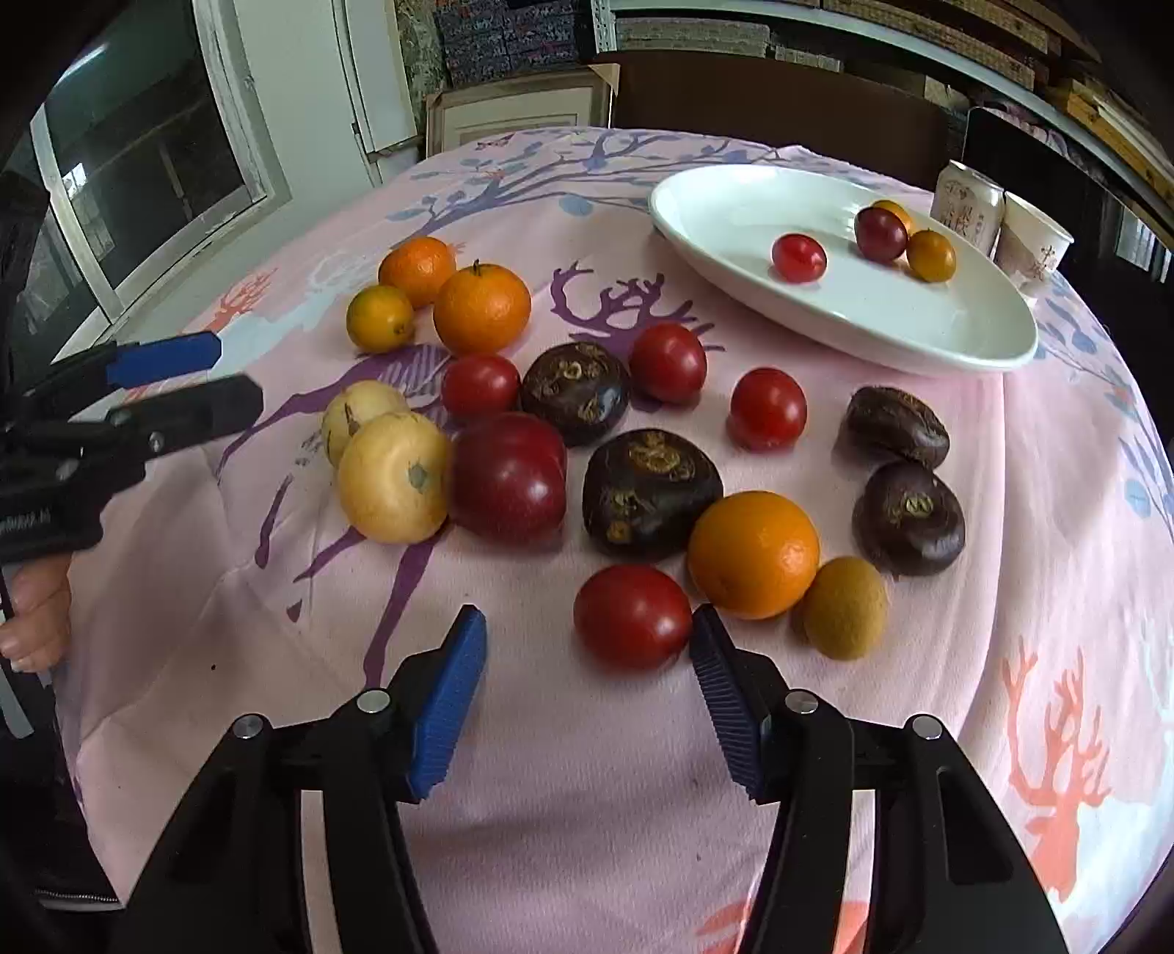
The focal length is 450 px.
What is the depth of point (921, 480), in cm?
12.2
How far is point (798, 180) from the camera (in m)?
0.266
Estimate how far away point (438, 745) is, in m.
0.076
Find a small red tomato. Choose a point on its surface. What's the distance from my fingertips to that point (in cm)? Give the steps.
Where the fingertips would meet: at (593, 625), depth ≈ 12.9 cm
Small red tomato: at (633, 617), depth ≈ 10.4 cm
Ahead = object depth - fingertip depth = 10.4 - 12.9 = -2.5 cm
Right of the fingertips ≈ 0.9 cm
Down from the fingertips ≈ -0.9 cm
Distance = sqrt(ahead^2 + right^2 + down^2) = sqrt((-2.5)^2 + 0.9^2 + (-0.9)^2) = 2.8 cm
